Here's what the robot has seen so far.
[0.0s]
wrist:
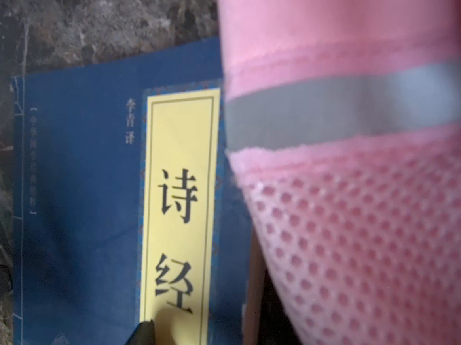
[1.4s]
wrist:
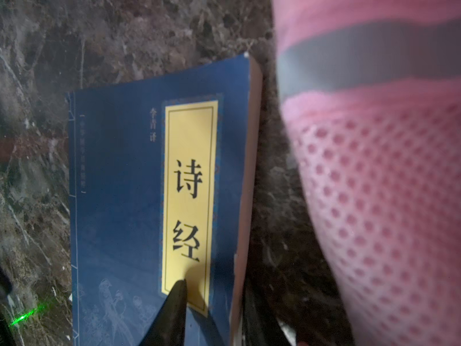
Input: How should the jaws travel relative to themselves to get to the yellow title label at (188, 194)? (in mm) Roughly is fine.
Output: left: 10, up: 41, forward: 16
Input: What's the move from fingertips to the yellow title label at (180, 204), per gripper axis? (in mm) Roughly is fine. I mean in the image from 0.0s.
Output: left: 7, up: 41, forward: 15
